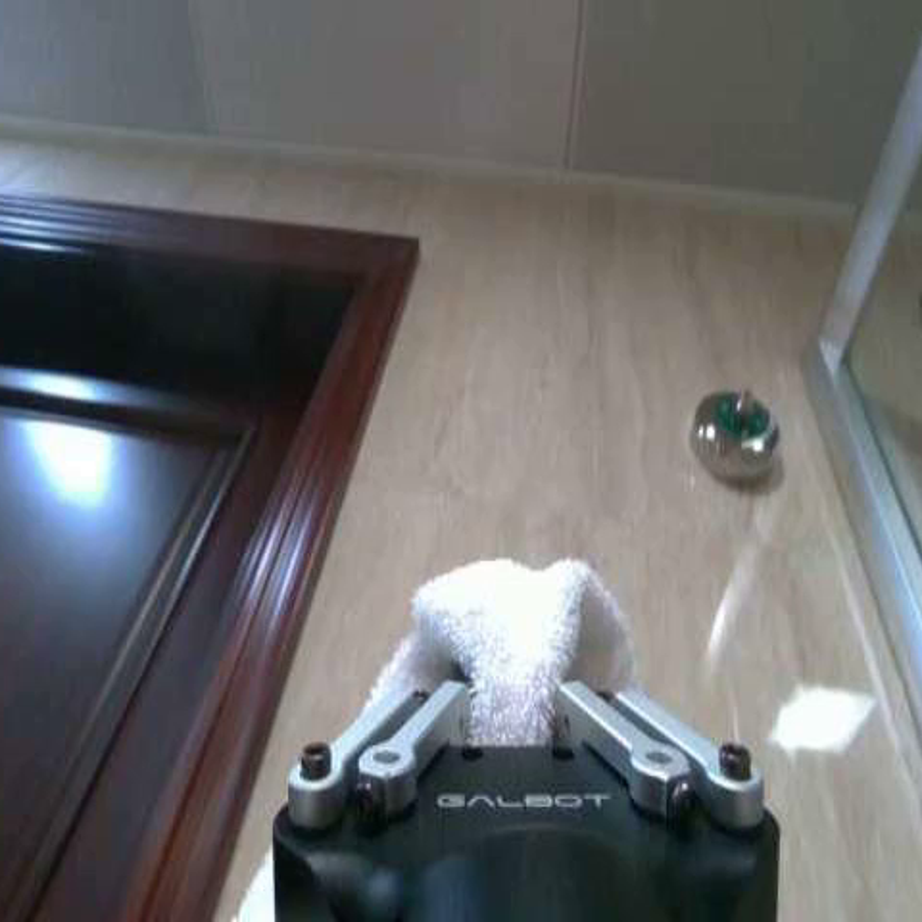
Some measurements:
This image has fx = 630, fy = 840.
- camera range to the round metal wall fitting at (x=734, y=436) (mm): 684
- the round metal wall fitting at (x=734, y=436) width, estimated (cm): 9
